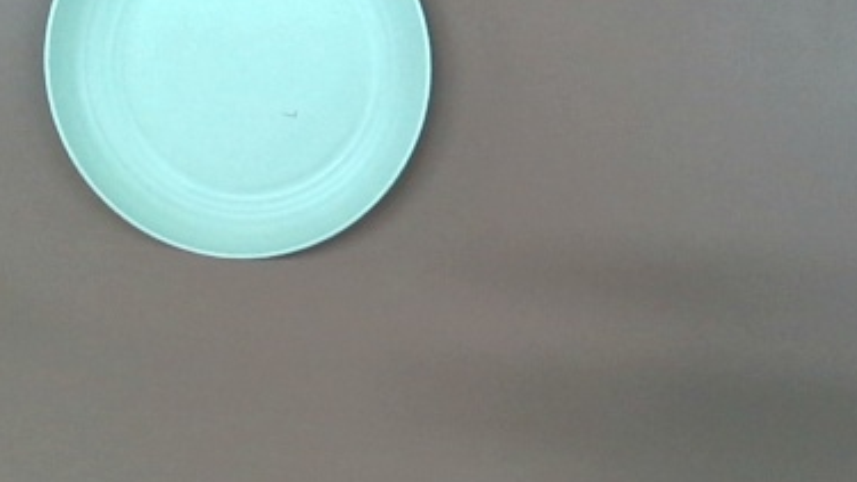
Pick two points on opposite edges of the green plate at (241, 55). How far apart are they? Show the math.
Actual span ≈ 22.6 cm
Edge pixels: (46, 62), (428, 62)
Span in pixels = 428 - 46 = 382 px
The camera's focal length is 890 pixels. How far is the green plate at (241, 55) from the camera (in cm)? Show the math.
Distance from the camera = focal length · actual span / span in pixels = 890 · 22.6 / 382 = 52.7 cm
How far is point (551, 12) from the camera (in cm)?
53.4
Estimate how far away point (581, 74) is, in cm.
54.1
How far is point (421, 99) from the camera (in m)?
0.527
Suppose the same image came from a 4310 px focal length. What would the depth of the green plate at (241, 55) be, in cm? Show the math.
Distance from the camera = focal length · actual span / span in pixels = 4310 · 22.6 / 382 = 255.0 cm
